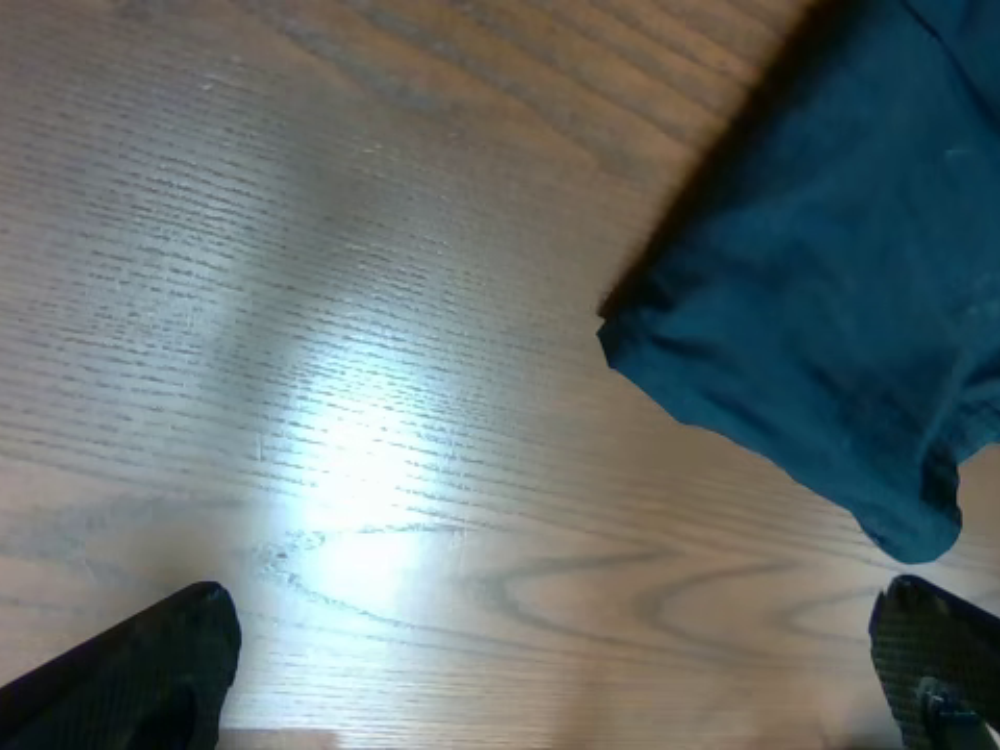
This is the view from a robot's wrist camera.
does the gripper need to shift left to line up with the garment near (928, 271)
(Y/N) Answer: N
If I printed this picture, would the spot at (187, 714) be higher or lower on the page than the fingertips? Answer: In the picture, the spot at (187, 714) appears lower than the fingertips.
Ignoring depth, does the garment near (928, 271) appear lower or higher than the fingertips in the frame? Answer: The garment near (928, 271) is higher in the frame.
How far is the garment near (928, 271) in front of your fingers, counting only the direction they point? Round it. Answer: Around 22 cm to go.
